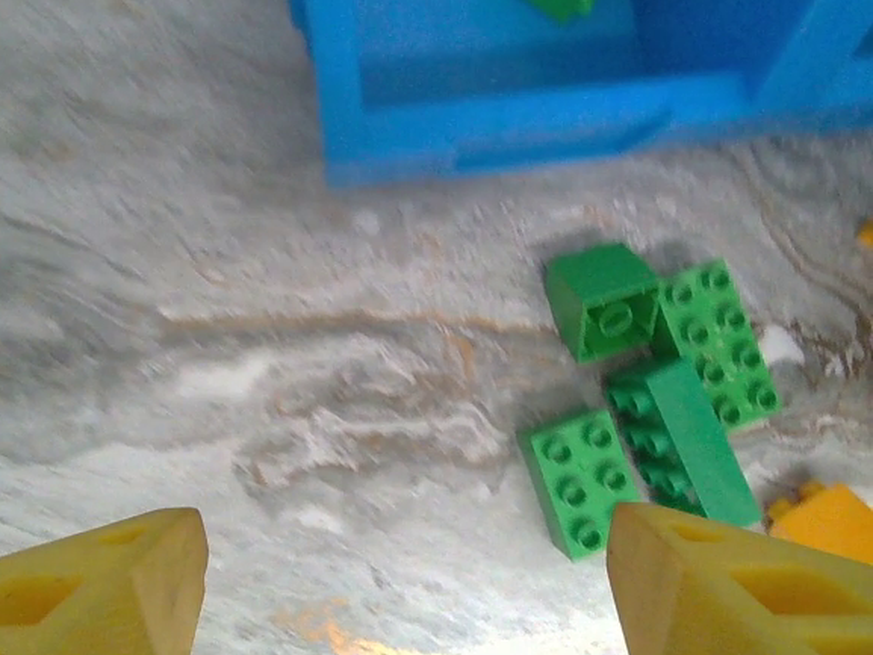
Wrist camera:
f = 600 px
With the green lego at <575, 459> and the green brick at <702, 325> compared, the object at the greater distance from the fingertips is the green brick.
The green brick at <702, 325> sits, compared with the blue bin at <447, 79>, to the right in the photo.
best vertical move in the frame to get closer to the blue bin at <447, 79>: up
